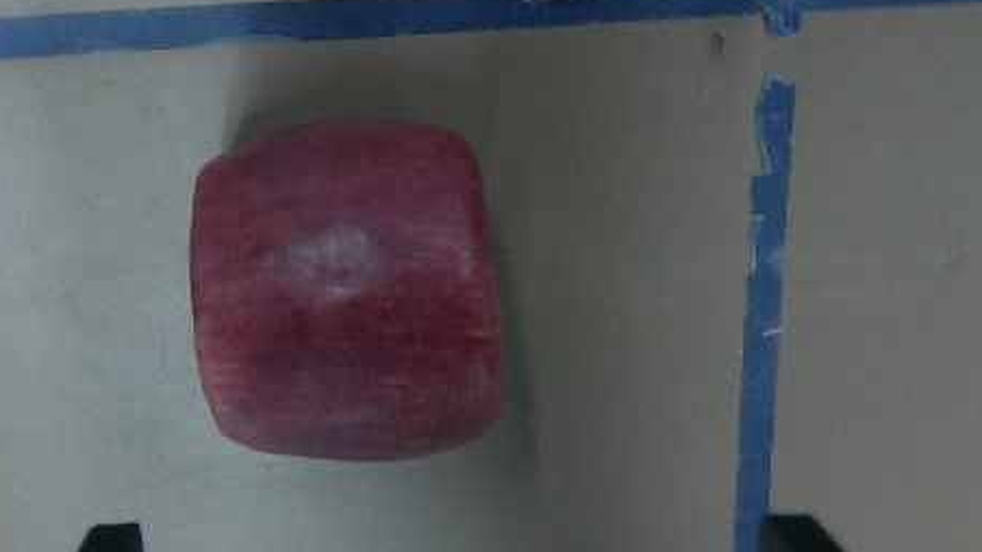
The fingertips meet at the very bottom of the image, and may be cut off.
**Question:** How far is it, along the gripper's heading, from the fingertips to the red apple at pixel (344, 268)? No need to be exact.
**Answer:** 4 cm

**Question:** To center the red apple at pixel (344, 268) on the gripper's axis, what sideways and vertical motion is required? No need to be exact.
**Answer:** left by 2 cm, up by 4 cm

